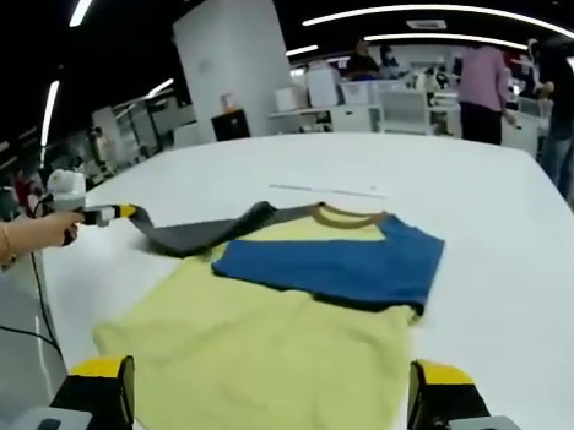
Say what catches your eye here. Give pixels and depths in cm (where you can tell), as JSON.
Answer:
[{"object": "garment", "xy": [271, 357], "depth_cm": 22.1}, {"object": "table", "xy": [521, 293]}]

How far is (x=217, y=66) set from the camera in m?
2.74

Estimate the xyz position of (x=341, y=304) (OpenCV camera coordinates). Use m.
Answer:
(0.061, 0.096, 0.267)

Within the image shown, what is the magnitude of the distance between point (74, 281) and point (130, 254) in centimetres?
15.7

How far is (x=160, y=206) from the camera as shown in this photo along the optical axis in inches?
27.46

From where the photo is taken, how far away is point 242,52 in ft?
8.84

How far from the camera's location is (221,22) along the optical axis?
7.991ft

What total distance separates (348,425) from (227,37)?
3.36 m

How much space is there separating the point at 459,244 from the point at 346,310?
0.675ft

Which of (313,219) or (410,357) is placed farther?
(313,219)

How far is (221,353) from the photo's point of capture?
0.760 ft

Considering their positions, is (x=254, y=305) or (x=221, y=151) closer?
(x=254, y=305)

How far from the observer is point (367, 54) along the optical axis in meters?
2.88

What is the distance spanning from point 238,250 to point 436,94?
2510mm

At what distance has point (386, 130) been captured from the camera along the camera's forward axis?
2177mm

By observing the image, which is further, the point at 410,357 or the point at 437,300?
the point at 437,300

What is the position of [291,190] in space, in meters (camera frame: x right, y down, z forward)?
(0.010, -0.056, 0.593)

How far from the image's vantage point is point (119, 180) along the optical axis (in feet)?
4.55
